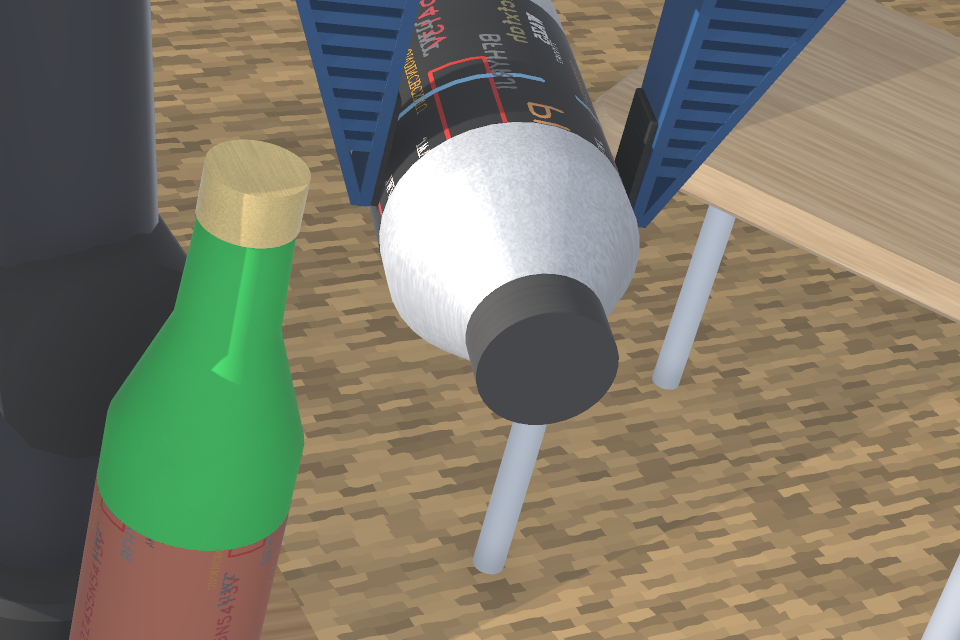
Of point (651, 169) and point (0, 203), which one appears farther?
point (0, 203)

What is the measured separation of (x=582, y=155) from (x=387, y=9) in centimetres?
5.3

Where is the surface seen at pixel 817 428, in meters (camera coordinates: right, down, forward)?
(0.340, 0.109, 2.275)

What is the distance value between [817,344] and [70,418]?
5.781 feet

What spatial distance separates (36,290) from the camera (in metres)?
0.685

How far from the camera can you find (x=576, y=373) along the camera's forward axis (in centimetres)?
46.6

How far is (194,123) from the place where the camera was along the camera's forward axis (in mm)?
2491

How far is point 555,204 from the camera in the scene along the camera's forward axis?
47.3cm

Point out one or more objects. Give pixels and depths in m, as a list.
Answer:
- bottle (204, 426): 0.653 m

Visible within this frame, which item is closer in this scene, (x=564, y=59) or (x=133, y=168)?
(x=564, y=59)

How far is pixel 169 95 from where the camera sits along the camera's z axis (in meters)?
2.528

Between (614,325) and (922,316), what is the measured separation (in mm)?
384

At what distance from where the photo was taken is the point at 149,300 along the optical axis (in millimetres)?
699

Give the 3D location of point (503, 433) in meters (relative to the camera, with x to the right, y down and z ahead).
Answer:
(0.022, 0.108, 2.148)

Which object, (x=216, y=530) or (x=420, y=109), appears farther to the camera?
(x=216, y=530)

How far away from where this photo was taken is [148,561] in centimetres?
67.5

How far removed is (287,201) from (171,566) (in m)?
0.124

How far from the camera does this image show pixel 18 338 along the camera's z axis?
2.242 feet
